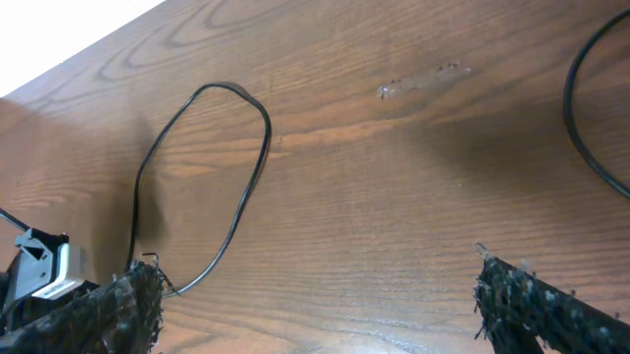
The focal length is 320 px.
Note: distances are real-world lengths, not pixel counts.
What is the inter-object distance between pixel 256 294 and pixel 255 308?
0.50 inches

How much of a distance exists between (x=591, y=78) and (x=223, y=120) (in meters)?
0.356

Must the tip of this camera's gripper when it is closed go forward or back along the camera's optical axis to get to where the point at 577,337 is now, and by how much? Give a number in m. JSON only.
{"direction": "back", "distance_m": 0.034}

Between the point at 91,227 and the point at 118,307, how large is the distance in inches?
19.78

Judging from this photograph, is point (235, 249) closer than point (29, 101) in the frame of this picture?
Yes

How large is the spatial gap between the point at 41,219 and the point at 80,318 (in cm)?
66.5

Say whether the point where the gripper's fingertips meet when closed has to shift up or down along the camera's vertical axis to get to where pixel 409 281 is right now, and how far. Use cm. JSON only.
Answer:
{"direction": "down", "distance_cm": 4.8}

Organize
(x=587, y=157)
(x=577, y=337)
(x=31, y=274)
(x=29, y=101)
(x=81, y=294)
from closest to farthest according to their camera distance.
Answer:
(x=577, y=337), (x=587, y=157), (x=31, y=274), (x=81, y=294), (x=29, y=101)

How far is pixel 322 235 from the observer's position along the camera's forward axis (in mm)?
293

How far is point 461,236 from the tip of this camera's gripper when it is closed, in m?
0.182

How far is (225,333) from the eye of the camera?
31.5cm

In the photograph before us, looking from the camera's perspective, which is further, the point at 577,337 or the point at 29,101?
the point at 29,101

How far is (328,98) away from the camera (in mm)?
332

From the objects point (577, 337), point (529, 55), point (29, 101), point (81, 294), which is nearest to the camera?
point (577, 337)

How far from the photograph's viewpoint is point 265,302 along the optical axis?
0.303 meters

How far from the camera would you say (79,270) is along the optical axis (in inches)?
12.78

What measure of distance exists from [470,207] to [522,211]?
3.3cm

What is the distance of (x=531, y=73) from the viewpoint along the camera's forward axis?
245mm

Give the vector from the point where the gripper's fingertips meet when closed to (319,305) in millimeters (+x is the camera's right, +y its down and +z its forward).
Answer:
(7, 78, 182)

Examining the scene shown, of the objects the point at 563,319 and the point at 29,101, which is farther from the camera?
the point at 29,101

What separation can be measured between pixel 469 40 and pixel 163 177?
0.388 metres

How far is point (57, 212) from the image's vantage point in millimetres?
544

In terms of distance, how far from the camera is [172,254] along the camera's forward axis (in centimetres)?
38.2

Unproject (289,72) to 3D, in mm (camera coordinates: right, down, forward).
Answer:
(-25, -119, 369)

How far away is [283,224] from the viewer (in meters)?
0.317

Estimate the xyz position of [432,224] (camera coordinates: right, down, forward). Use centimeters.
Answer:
(9.5, 3.9, 25.0)

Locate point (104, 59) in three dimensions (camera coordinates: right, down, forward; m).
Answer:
(-0.405, -0.227, 0.618)
